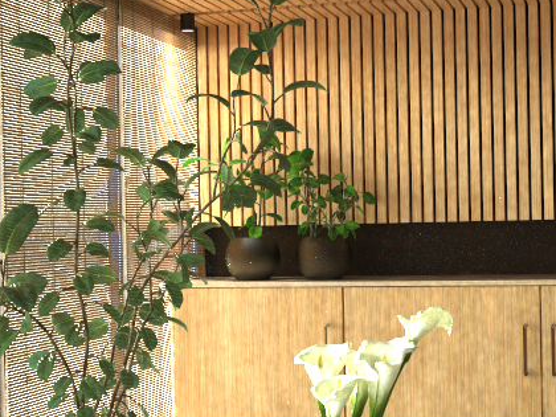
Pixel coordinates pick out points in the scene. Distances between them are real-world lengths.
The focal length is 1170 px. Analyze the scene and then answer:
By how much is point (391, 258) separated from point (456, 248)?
46 centimetres

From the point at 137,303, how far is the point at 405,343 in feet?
12.0

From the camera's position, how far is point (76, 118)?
18.4 ft

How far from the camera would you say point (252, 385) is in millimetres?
7645

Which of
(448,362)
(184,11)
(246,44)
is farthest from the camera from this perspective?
(246,44)

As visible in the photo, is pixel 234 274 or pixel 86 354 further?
pixel 234 274

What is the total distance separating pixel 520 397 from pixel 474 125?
1865mm

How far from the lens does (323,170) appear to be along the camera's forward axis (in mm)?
8146

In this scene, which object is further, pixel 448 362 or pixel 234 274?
pixel 234 274

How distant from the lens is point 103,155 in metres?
6.86

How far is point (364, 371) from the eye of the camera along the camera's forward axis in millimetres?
2188

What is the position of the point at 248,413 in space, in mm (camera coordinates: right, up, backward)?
(-194, -1343, -7651)

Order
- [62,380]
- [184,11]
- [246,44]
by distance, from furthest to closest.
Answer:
[246,44], [184,11], [62,380]

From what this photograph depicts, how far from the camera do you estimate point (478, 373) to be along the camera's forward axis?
724cm

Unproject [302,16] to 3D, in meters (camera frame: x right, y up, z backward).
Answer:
(0.17, 1.31, -8.06)

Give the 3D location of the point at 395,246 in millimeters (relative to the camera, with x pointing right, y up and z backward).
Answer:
(821, -270, -8205)

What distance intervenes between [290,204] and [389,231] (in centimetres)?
72

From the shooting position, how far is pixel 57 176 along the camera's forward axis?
6.29 meters

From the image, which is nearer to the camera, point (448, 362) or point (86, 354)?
point (86, 354)

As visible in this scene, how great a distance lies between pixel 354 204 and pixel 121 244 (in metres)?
1.94

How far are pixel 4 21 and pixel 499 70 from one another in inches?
137

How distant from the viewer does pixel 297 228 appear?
331 inches

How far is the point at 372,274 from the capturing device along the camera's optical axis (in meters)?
8.25
